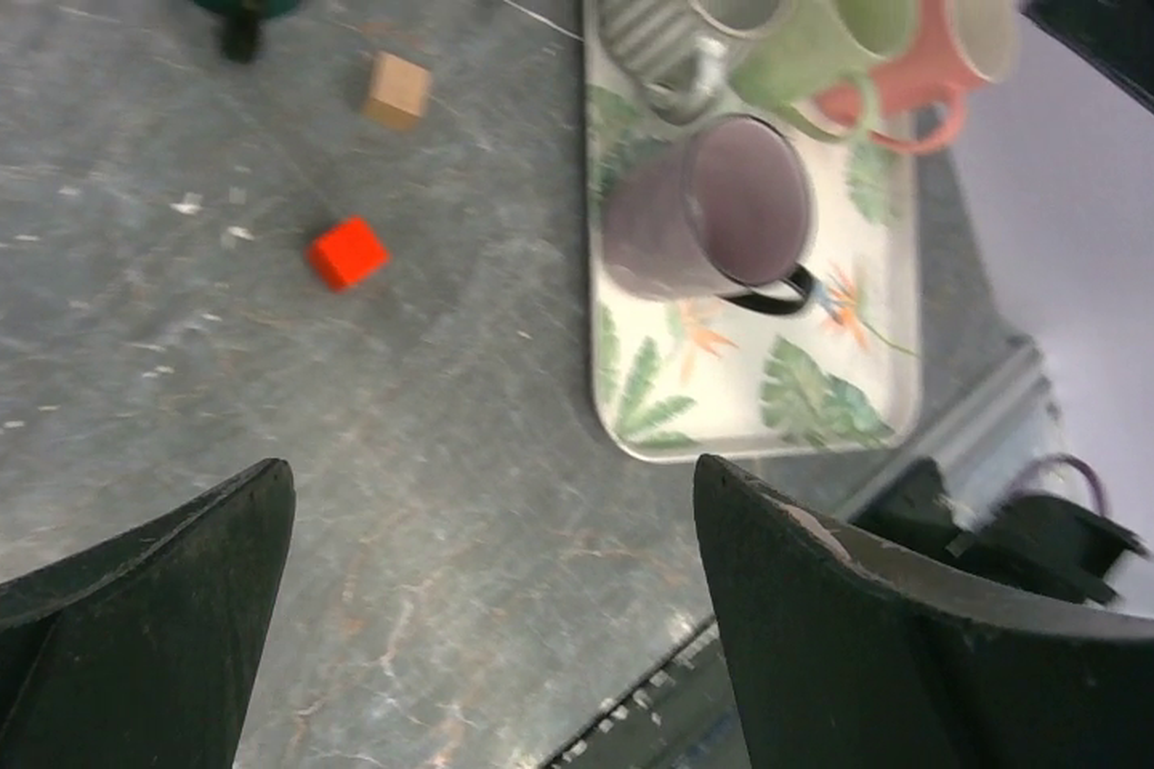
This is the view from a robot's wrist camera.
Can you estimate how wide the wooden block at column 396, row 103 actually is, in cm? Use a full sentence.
The physical width of the wooden block at column 396, row 103 comes out to 2.8 centimetres.
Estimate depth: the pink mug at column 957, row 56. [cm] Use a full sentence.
The pink mug at column 957, row 56 is at a depth of 41.4 centimetres.
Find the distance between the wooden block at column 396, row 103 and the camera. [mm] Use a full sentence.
The camera is separated from the wooden block at column 396, row 103 by 337 millimetres.
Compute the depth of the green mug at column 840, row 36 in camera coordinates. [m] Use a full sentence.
The z-distance from the camera to the green mug at column 840, row 36 is 0.389 metres.
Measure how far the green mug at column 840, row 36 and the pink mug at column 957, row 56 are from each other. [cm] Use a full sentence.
From the green mug at column 840, row 36 to the pink mug at column 957, row 56 it is 8.7 centimetres.
